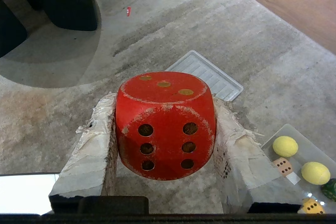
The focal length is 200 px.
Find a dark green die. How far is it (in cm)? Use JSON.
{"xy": [333, 189], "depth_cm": 54.5}
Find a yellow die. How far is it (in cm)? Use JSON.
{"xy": [311, 206], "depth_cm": 52.9}
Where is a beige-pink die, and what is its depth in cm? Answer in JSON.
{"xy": [282, 165], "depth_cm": 57.3}
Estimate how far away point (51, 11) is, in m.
0.88
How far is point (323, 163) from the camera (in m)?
0.58
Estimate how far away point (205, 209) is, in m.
0.59
